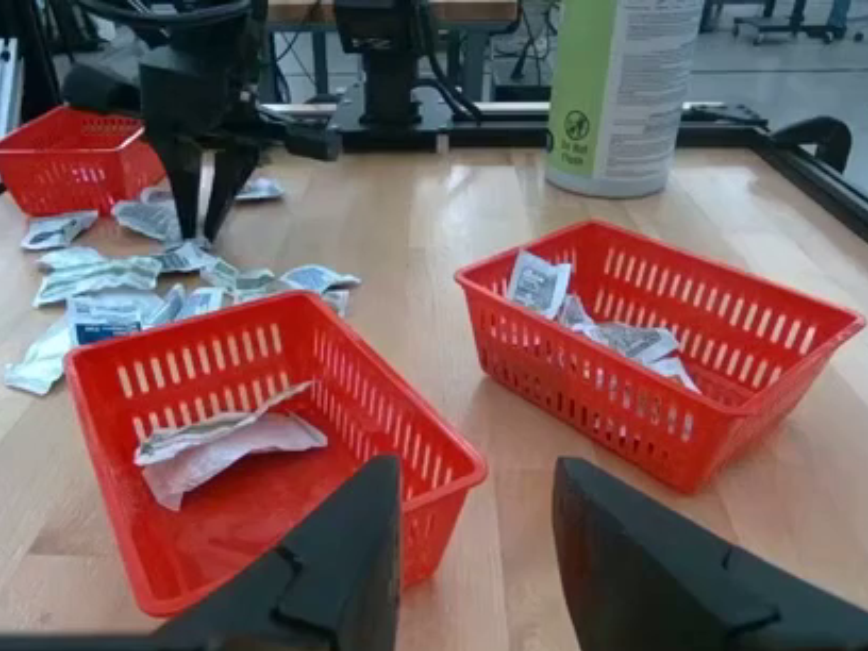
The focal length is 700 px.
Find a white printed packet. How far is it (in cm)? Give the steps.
Location: (539, 284)
Opposite edges: (510, 276), (565, 293)
Span in pixels = √((565 - 510)² + (293 - 276)²) = 58 px
Physical span ≈ 2.8 cm
Depth = focal length · physical span / span in pixels = 700 · 2.8 / 58 = 33.8 cm
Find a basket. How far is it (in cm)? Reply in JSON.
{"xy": [760, 332], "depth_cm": 33.0}
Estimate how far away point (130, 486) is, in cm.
27.8
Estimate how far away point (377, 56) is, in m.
0.660
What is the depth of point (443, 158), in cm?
66.3
